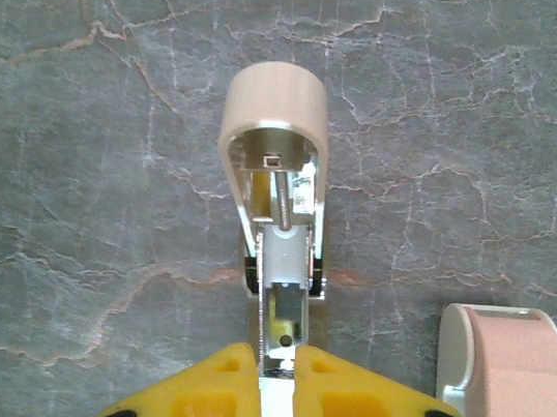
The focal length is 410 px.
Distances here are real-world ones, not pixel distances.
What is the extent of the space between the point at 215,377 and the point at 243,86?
55 millimetres

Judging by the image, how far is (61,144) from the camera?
0.502ft

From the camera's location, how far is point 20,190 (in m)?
0.154

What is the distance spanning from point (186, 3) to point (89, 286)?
111mm

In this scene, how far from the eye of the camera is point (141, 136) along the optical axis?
0.151 meters

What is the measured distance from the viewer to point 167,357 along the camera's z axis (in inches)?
5.80

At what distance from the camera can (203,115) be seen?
0.488ft

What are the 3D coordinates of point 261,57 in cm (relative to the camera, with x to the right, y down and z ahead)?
(-0.6, -5.5, 14.8)

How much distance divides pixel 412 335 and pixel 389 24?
0.111m

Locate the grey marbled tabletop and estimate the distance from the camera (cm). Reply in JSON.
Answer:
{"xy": [68, 125], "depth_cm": 15.3}

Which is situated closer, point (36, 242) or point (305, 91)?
point (305, 91)

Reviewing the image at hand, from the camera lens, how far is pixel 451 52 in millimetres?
142

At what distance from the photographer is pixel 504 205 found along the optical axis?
139mm

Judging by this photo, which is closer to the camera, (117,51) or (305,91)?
(305,91)

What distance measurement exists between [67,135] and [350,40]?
111 mm

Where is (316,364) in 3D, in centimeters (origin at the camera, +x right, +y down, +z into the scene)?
(0.8, 3.1, 8.1)

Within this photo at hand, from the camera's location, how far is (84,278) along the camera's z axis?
0.495 feet
